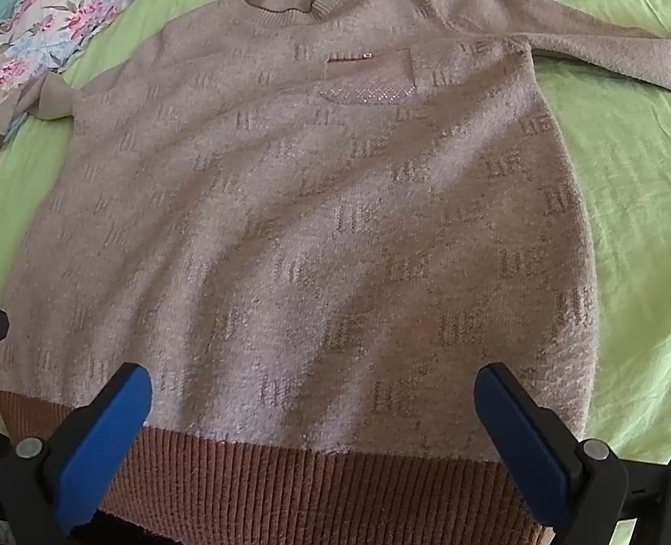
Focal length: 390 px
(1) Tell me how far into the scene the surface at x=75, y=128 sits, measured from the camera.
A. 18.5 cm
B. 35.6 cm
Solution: B.
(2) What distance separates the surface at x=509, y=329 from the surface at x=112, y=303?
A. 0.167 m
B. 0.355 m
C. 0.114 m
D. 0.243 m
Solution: D.
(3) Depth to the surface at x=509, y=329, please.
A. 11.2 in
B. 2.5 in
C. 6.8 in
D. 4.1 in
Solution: C.
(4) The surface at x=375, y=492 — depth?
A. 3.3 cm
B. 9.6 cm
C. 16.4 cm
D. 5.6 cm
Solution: C.
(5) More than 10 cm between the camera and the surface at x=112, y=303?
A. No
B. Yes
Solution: B.
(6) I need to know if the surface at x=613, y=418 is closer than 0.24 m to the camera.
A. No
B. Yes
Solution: B.
